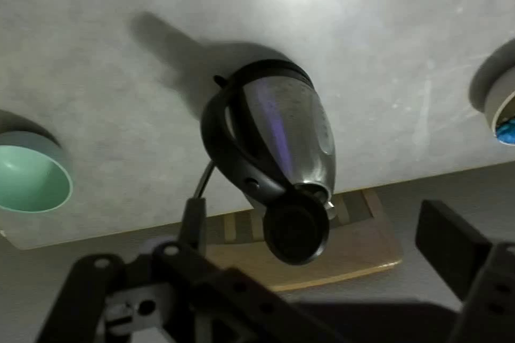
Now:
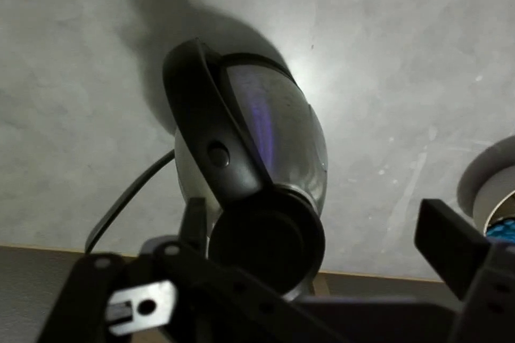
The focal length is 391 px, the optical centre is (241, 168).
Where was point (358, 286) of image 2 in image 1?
[403, 189]
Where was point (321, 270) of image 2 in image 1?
[368, 186]
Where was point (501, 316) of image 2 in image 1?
on the gripper
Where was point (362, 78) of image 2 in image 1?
[354, 46]
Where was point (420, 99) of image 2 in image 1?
[410, 43]
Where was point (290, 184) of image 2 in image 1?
[303, 181]
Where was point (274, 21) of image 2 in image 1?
[267, 32]
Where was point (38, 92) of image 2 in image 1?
[121, 135]
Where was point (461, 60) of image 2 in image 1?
[438, 2]
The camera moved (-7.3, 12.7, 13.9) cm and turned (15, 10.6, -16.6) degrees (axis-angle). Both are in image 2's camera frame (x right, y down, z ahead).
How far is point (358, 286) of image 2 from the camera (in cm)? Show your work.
Same point in image 1: (403, 189)
Lens distortion: small
Without the rotation = (403, 189) rotated by (-15, -10.6, 16.6) degrees = (304, 327)
Shift in x = 304 - 358 = -54 px
Pixels from centre = 304 - 241 = 63 px
Depth = (focal length × move right - pixels from centre × move ahead) / shift = (391 × (-7.3) - 63 × 13.9) / (-54) = (-2854.3 - 875.7) / (-54) = -3730 / (-54) = 69.1 cm
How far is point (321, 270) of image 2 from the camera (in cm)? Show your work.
Same point in image 1: (368, 186)
Lens distortion: small
Without the rotation = (368, 186) rotated by (-15, -10.6, 16.6) degrees = (272, 315)
Shift in x = 272 - 321 = -49 px
Pixels from centre = 272 - 241 = 31 px
Depth = (focal length × move right - pixels from centre × move ahead) / shift = (391 × (-7.3) - 31 × 13.9) / (-49) = (-2854.3 - 430.9) / (-49) = -3285.2 / (-49) = 67.0 cm
